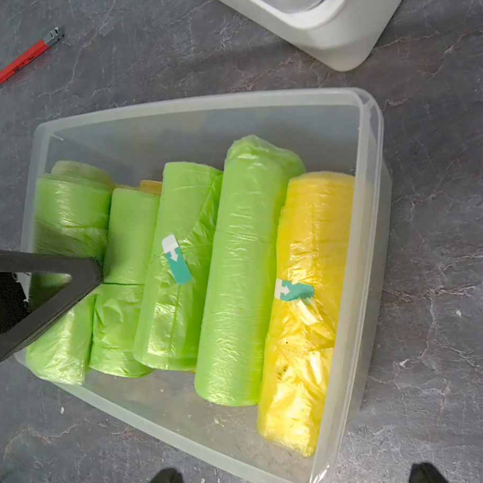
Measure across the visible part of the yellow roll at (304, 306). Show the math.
True size: about 13.6 cm
Opposite edges: (289, 447), (320, 172)
Size in the image = sqrt((320 - 289)^2 + (447 - 172)^2) = 277 px
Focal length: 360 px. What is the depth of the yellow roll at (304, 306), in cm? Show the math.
Depth = focal length * true size / size in the image = 360 * 13.6 / 277 = 17.7 cm
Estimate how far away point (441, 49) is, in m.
0.241
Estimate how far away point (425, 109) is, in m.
0.245
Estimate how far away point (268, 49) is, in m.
0.306
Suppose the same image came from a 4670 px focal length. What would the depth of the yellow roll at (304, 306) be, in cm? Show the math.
Depth = focal length * true size / size in the image = 4670 * 13.6 / 277 = 229.3 cm
